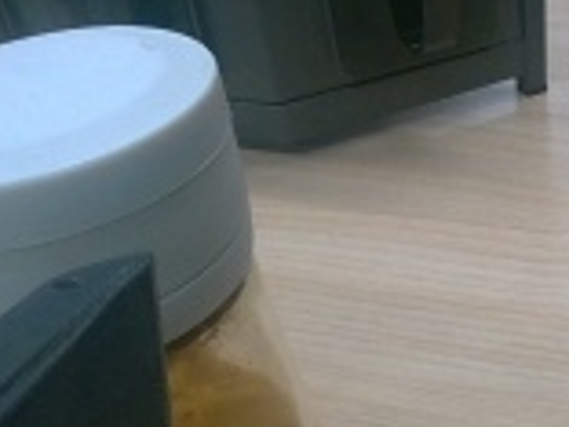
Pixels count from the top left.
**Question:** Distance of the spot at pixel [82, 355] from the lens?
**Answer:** about 0.082 metres

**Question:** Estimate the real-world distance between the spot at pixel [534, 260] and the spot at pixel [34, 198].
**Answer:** about 0.228 metres

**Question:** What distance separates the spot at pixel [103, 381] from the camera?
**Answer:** about 0.086 metres

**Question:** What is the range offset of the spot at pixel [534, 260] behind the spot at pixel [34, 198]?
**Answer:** about 0.183 metres

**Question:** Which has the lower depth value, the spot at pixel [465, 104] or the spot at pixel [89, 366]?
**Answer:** the spot at pixel [89, 366]

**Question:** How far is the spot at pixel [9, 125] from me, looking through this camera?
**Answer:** about 0.132 metres

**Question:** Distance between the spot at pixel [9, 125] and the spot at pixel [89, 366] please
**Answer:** about 0.061 metres

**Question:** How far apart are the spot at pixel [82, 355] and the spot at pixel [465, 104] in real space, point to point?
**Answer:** about 0.370 metres

